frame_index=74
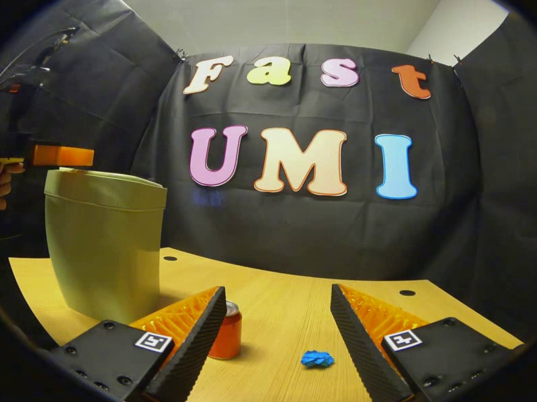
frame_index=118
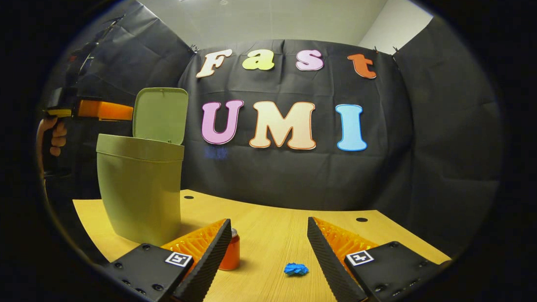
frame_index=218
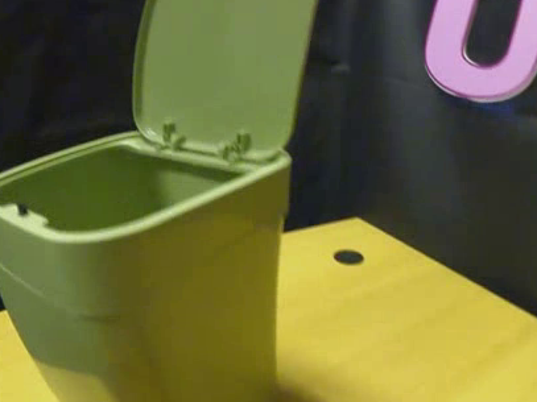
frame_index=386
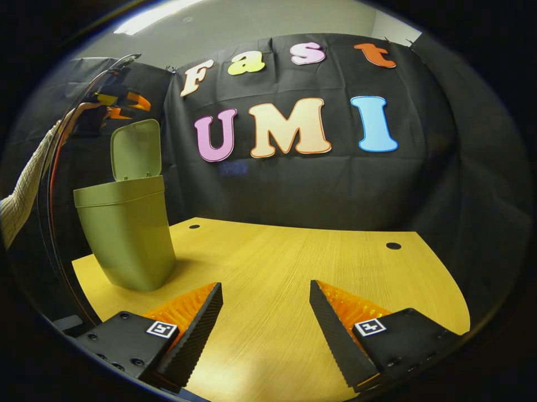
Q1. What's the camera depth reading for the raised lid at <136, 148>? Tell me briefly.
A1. Around 38.7 centimetres.

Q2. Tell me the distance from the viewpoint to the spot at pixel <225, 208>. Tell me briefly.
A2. 90.8 centimetres, roughly.

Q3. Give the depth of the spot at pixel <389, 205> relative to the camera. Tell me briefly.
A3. 60.0 centimetres or so.

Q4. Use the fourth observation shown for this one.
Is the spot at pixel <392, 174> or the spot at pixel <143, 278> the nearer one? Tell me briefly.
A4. Closer: the spot at pixel <143, 278>

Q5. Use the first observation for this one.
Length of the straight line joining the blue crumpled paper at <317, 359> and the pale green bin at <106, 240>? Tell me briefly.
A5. Just about 37.0 centimetres.

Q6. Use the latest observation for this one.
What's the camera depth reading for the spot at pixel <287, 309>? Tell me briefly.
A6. About 27.8 centimetres.

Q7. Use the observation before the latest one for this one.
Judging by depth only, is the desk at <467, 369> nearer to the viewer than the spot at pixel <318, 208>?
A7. yes

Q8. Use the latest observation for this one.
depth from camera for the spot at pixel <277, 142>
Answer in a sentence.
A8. The depth is 73.9 centimetres.

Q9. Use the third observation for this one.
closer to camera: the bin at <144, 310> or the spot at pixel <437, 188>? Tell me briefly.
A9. The bin at <144, 310>, by the look of it.

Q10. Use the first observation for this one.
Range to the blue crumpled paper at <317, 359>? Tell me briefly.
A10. About 24.5 centimetres.

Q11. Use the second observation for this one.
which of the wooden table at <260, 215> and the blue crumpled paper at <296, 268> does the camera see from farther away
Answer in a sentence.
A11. The wooden table is the more distant one.

